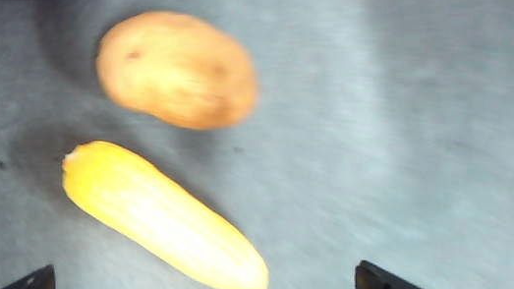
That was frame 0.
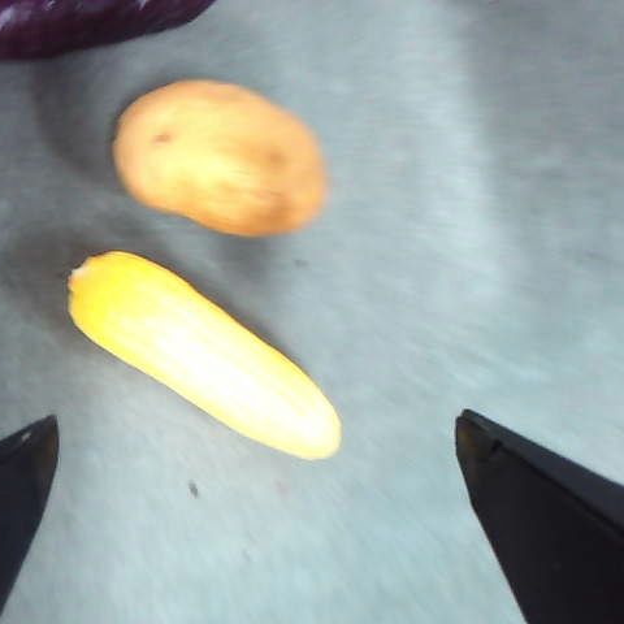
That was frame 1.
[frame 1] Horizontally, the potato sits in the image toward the left.
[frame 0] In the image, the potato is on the left.
